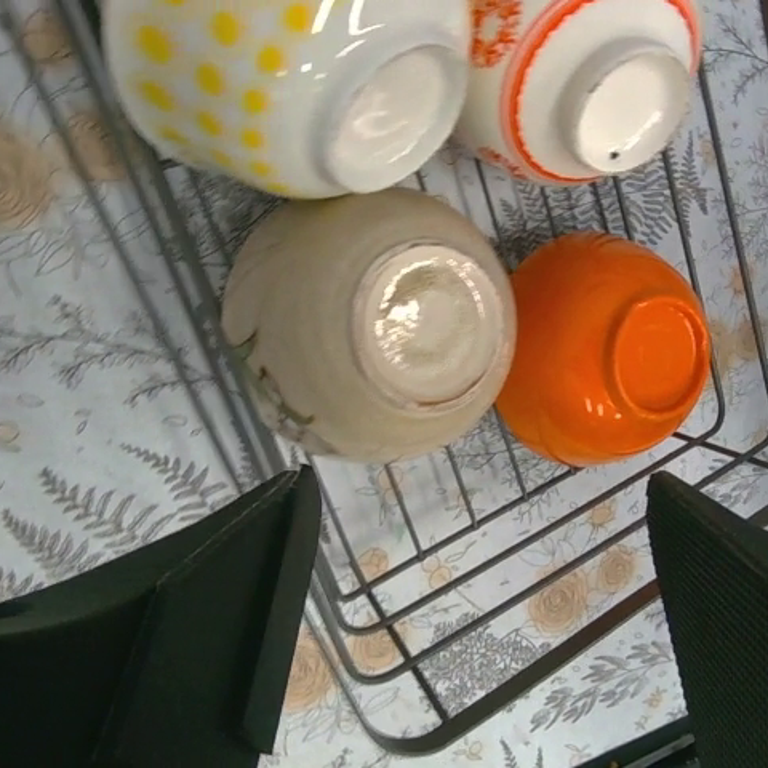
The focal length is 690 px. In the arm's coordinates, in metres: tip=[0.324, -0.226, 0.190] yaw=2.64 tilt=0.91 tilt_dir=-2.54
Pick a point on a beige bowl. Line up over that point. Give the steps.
Beige bowl: pixel (368, 296)
Spot straight below the gripper: (336, 423)
Error right in the image ≈ 0.009 m
Error up in the image ≈ 0.042 m
Image right, in the arm's axes = (cos(yaw), sin(yaw)) = (cos(2.64), sin(2.64)) = (-0.877, 0.481)
Image up, in the arm's axes = (-sin(yaw), cos(yaw)) = (-0.481, -0.877)
Move = error right × image right + error up × image up = 0.009 × (-0.877, 0.481) + 0.042 × (-0.481, -0.877) = (-0.028, -0.033) m
Goal = tip + move = (0.324, -0.226) + (-0.028, -0.033) = (0.296, -0.259) m
Distance to move = √((-0.028)² + (-0.033)²) = 0.043 m
Lined up before the move (within 0.02 m)? 0.043 ≥ 0.02, so no
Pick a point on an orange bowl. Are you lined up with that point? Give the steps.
Orange bowl: pixel (610, 372)
Spot straight below the gripper: (336, 423)
Error right in the image ≈ 0.119 m
Error up in the image ≈ 0.014 m
Image right, in the arm's axes = (cos(yaw), sin(yaw)) = (cos(2.64), sin(2.64)) = (-0.877, 0.481)
Image up, in the arm's axes = (-sin(yaw), cos(yaw)) = (-0.481, -0.877)
Move = error right × image right + error up × image up = 0.119 × (-0.877, 0.481) + 0.014 × (-0.481, -0.877) = (-0.111, 0.045) m
Goal = tip + move = (0.324, -0.226) + (-0.111, 0.045) = (0.213, -0.181) m
Distance to move = √((-0.111)² + 0.045²) = 0.120 m
Lined up (within 0.02 m)? 0.120 ≥ 0.02, so no
